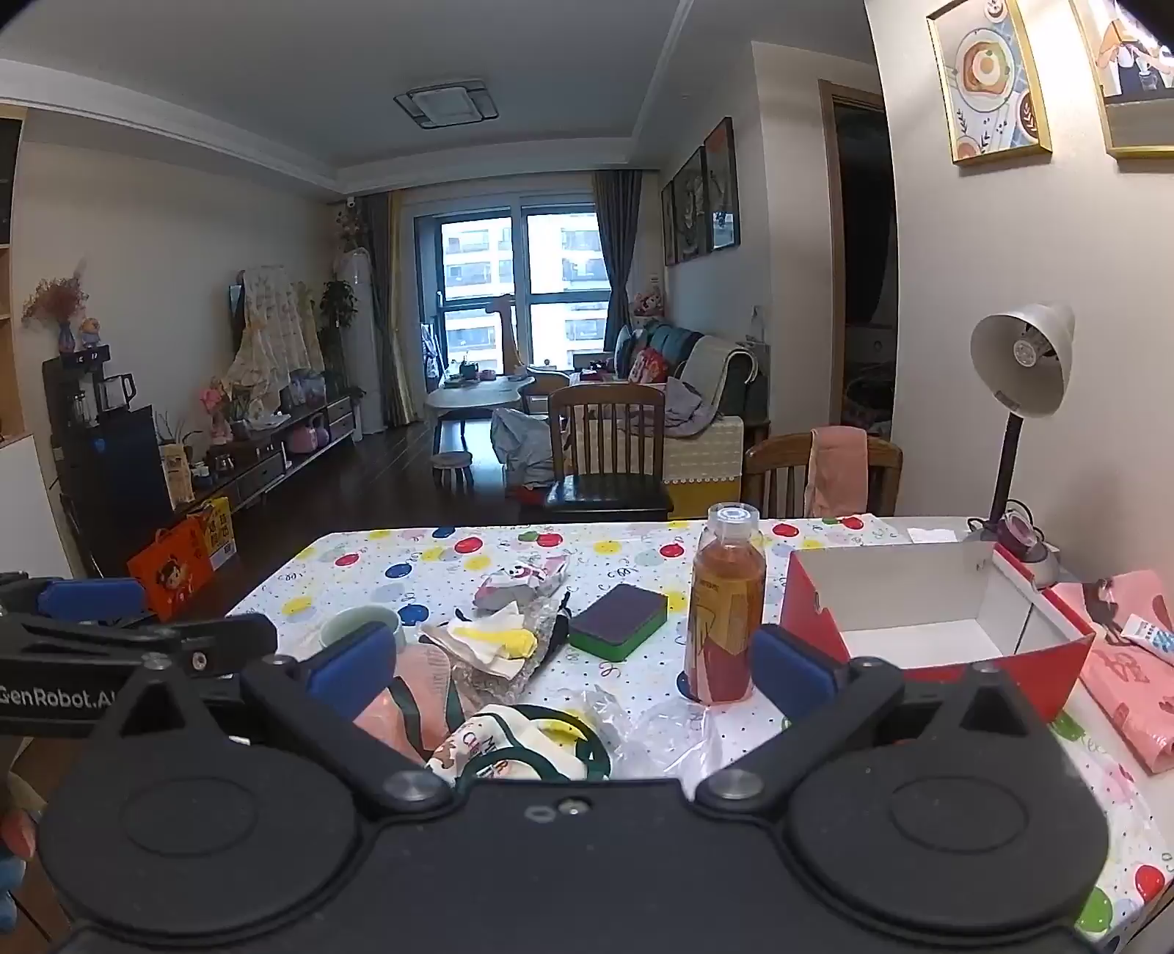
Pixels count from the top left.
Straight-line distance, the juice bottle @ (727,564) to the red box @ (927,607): 30cm.
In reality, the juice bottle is 6cm wide.
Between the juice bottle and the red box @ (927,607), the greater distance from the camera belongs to the red box.
